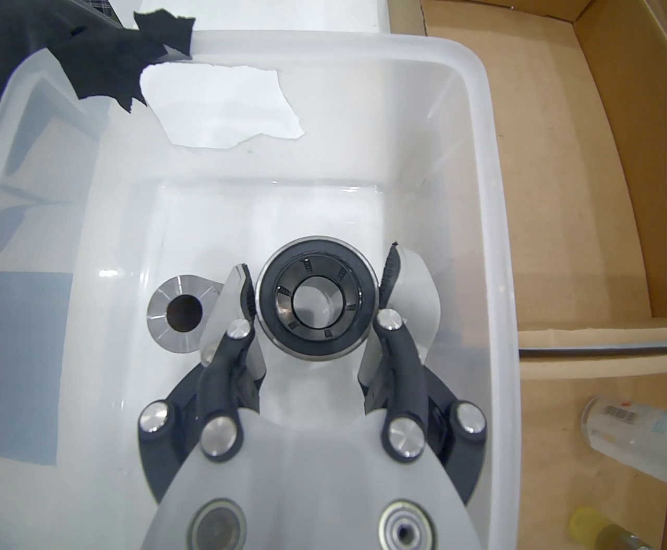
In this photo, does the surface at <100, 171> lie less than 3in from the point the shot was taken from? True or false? false
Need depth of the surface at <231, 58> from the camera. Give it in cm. 9.7
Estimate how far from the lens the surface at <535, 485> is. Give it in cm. 14.8
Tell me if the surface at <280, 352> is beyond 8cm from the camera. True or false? true
